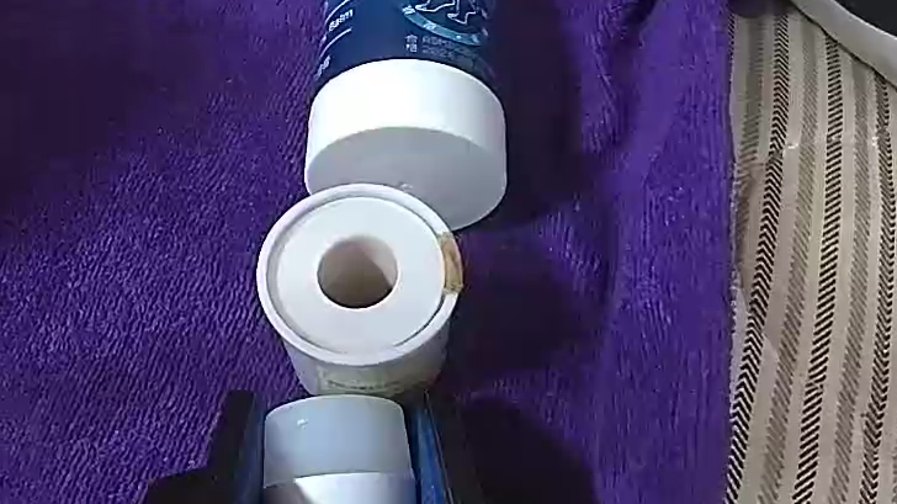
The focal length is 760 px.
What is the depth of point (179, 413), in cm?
13.3
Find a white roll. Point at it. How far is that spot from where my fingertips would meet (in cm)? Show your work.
Where the fingertips would meet: at (347, 431), depth ≈ 12.9 cm
White roll: at (356, 270), depth ≈ 11.6 cm
Forward = object depth - fingertip depth = 11.6 - 12.9 = -1.3 cm
Right of the fingertips ≈ 0.1 cm
Down from the fingertips ≈ -2.9 cm
Total distance = √(forward² + right² + down²) = √((-1.3)² + 0.1² + (-2.9)²) = 3.2 cm
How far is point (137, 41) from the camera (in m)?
0.181
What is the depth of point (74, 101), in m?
0.173
